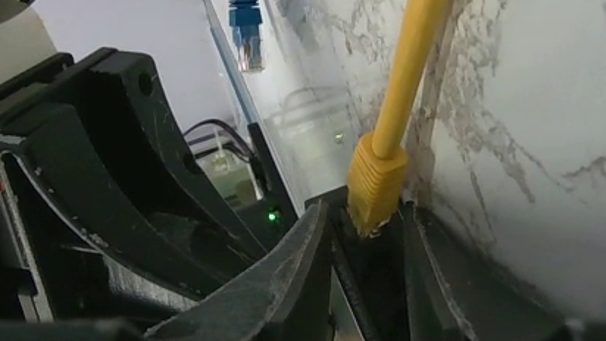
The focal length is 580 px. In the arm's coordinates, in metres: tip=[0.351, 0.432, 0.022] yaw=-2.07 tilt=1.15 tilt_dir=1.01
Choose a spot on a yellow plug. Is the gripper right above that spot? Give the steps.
Yellow plug: pixel (374, 180)
Going straight down, the gripper lands at: (366, 218)
Error right in the image ≈ 0.006 m
Error up in the image ≈ 0.021 m
Image right, in the arm's axes = (cos(yaw), sin(yaw)) = (cos(-2.07), sin(-2.07)) = (-0.479, -0.878)
Image up, in the arm's axes = (-sin(yaw), cos(yaw)) = (0.878, -0.479)
Move = error right × image right + error up × image up = 0.006 × (-0.479, -0.878) + 0.021 × (0.878, -0.479) = (0.016, -0.015) m
Goal = tip + move = (0.351, 0.432) + (0.016, -0.015) = (0.367, 0.417) m
Length of the move = √(0.016² + (-0.015)²) = 0.022 m
Lined up (within 0.02 m)? 0.022 ≥ 0.02, so no
